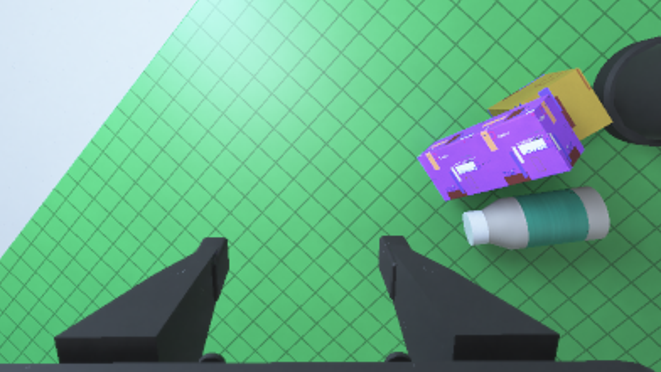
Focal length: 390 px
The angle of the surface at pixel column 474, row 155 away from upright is 44°.
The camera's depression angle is 78°.
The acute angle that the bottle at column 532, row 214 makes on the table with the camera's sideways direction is 10°.
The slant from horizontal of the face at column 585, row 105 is 0°.
